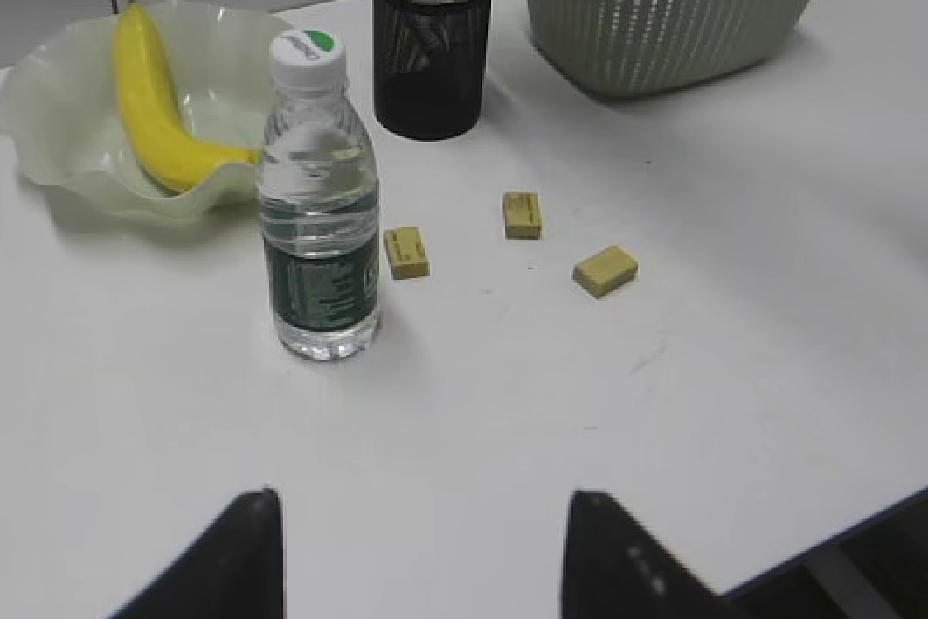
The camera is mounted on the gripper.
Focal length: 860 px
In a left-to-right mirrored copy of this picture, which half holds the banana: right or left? Right
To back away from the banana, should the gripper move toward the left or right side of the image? Right
